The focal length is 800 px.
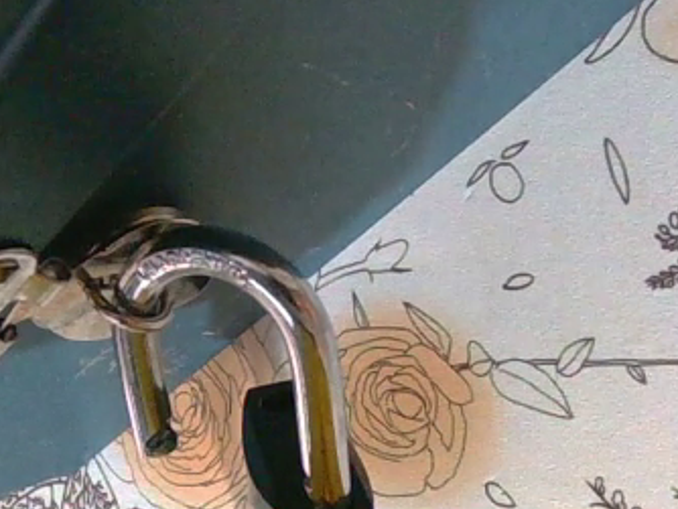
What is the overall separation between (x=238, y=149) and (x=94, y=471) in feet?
0.330

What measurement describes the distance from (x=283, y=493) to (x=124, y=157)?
42 millimetres

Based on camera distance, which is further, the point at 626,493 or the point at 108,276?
the point at 626,493

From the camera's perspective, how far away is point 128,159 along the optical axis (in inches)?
2.79

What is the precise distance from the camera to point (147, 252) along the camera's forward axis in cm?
7.8

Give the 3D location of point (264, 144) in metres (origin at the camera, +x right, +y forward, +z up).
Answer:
(-0.008, 0.082, 0.011)

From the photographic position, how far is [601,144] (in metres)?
0.101

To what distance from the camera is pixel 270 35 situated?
68 millimetres

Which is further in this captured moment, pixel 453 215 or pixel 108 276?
pixel 453 215

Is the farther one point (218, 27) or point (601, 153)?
point (601, 153)

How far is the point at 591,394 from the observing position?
10.3 cm

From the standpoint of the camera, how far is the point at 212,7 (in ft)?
0.201

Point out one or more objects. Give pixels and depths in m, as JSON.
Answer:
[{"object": "shiny shackle", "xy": [305, 368], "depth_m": 0.082}, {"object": "blue night-sky tin", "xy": [342, 13], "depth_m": 0.071}, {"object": "padlock", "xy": [287, 443], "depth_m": 0.093}]

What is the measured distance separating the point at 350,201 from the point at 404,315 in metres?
0.021

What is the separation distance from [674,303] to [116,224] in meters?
0.066

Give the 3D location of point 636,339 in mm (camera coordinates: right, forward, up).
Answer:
(37, 100, -11)

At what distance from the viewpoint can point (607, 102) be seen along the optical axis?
0.101 meters

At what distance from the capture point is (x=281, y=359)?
0.130 meters
